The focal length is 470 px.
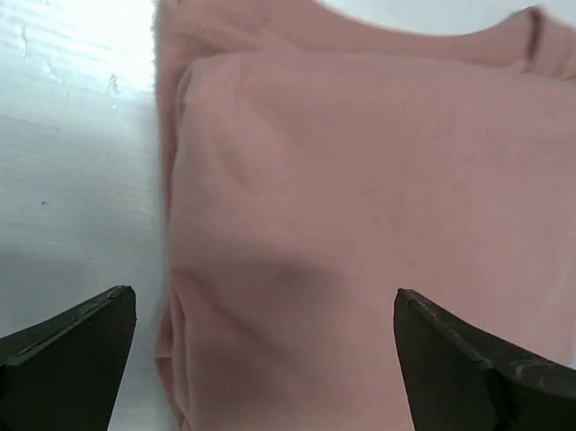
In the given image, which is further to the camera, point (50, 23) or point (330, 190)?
point (330, 190)

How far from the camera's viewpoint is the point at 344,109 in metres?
0.195

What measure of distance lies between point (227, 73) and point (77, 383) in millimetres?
122

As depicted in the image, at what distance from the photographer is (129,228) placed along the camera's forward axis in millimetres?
192

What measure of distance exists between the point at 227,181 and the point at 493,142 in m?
0.132

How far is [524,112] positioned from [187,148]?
16.4cm

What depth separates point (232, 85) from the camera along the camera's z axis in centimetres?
18.0

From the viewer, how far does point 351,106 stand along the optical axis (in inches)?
7.70

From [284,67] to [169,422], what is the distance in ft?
0.561

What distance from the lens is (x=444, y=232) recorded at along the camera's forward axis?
227 millimetres

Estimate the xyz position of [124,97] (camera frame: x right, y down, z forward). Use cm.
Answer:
(-6.3, -4.5, 18.0)

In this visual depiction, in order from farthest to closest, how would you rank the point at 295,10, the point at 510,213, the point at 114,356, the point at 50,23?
the point at 510,213 > the point at 295,10 > the point at 50,23 > the point at 114,356

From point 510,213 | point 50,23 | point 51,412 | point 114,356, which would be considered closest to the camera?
point 51,412

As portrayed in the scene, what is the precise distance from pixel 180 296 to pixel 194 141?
6.5 cm

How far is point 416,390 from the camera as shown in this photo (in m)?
0.122

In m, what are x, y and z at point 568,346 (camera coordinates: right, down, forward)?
(0.169, 0.079, 0.276)

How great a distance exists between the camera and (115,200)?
0.614 ft

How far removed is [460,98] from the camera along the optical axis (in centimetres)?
21.5

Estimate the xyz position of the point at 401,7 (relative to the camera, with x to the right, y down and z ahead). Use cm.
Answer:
(5.0, -9.2, 21.3)

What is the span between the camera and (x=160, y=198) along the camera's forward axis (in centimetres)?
19.3

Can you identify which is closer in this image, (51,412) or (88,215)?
(51,412)

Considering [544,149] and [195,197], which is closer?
[195,197]

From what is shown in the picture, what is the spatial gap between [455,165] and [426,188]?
0.019 metres
